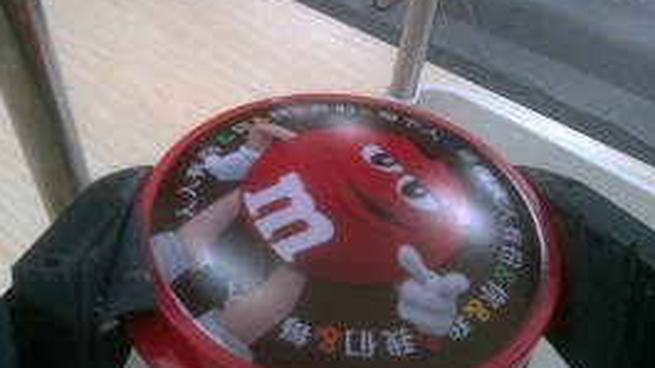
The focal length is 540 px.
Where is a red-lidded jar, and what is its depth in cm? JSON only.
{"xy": [352, 248], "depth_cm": 7.7}
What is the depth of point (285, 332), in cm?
6.7
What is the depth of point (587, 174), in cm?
23.5
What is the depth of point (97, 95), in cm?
35.3
